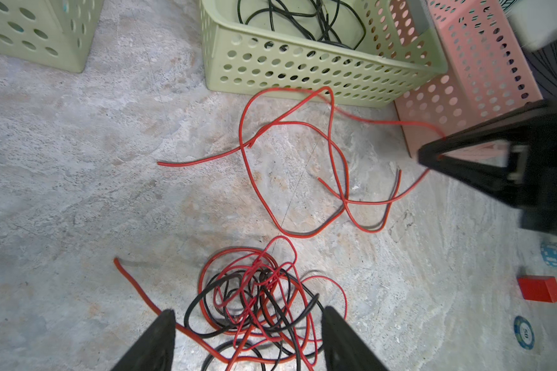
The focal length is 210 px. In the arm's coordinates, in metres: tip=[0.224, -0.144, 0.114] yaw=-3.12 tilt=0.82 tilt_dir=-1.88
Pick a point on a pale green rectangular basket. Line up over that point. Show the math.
Pale green rectangular basket: pixel (255, 58)
Where the gripper would land: (212, 290)
Gap right in the picture: about 0.024 m
Gap up in the picture: about 0.191 m
Picture right, in the arm's axes = (cos(yaw), sin(yaw)) = (cos(-3.12), sin(-3.12)) = (-1.000, -0.022)
Picture up, in the arm's axes = (-sin(yaw), cos(yaw)) = (0.022, -1.000)
Move = gap right * picture right + gap up * picture up = 0.024 * (-1.000, -0.022) + 0.191 * (0.022, -1.000) = (-0.020, -0.192) m
New position = tip + move = (0.224, -0.144) + (-0.020, -0.192) = (0.204, -0.336) m
Length of the move = sqrt((-0.020)^2 + (-0.192)^2) = 0.193 m
Lined up before moving (within 0.02 m)? 0.193 >= 0.02, so no
